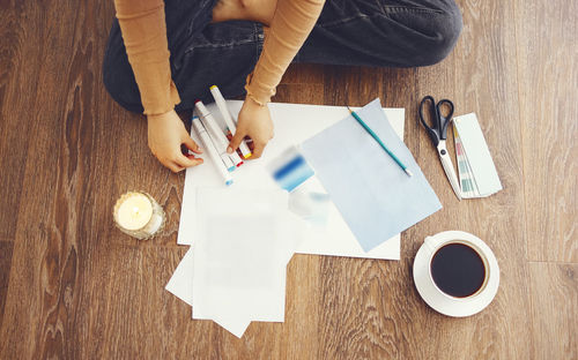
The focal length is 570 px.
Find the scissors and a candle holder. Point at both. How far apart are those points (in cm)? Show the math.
Scissors: pixel (441, 135), depth ≈ 108.5 cm
Candle holder: pixel (139, 215), depth ≈ 99.4 cm
Gap across the image ≈ 56.5 cm
Depth gap = 108.5 - 99.4 = 9.1 cm
Total distance = √(gap across the image² + depth gap²) = √(56.5² + 9.1²) = 57.2 cm
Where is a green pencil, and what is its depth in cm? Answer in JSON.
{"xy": [379, 141], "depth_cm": 108.4}
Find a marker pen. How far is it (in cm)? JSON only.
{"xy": [229, 119], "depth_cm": 106.6}
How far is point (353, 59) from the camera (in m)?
1.092
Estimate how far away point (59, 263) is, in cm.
105.9
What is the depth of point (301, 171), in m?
1.073
